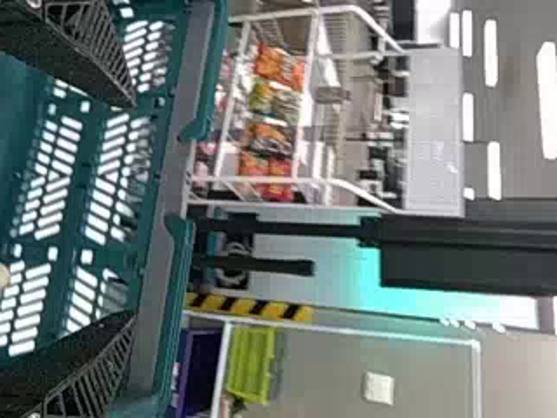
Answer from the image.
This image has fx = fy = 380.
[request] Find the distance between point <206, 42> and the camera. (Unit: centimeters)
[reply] Approx. 40.7 centimeters.
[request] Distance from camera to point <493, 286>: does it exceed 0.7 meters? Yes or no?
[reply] Yes.
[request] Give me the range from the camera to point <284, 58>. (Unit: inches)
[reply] Approx. 62.7 inches.
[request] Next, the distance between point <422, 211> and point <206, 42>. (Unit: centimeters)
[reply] Approx. 108.9 centimeters.
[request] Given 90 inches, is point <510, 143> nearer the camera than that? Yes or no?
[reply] No.
